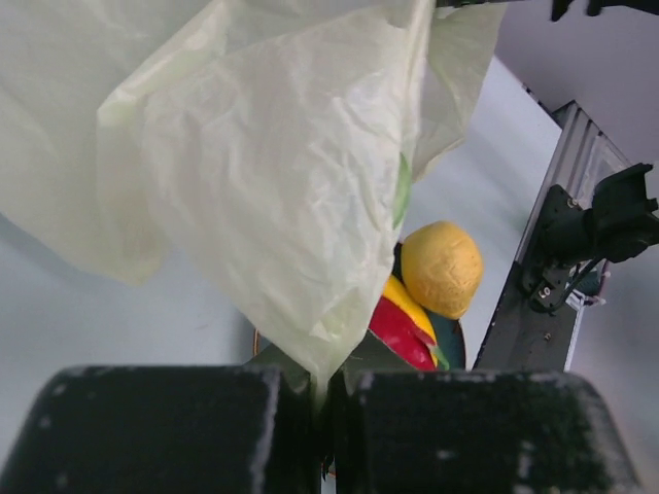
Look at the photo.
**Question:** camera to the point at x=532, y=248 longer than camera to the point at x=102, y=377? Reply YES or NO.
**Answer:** YES.

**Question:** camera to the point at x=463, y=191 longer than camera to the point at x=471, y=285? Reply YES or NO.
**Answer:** YES.

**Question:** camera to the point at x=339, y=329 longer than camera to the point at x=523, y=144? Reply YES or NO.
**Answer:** NO.

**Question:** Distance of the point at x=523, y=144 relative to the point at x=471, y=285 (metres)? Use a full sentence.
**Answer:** A straight line from the point at x=471, y=285 to the point at x=523, y=144 would be 0.355 m long.

